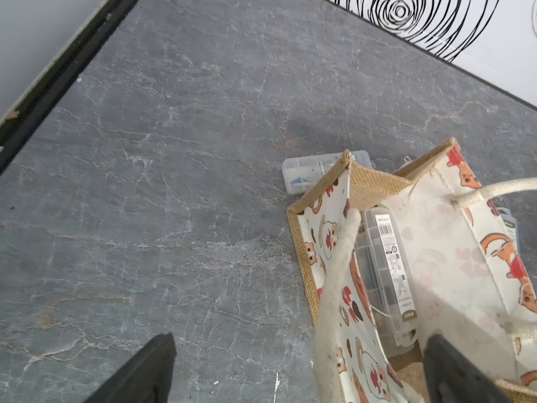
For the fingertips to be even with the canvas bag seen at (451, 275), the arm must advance 0.175 m.
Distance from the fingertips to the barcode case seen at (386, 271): 0.262 m.
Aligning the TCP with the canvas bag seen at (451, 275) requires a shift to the right.
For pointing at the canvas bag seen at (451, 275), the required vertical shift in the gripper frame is down.
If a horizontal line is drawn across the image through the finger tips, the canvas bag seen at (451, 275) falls above it.
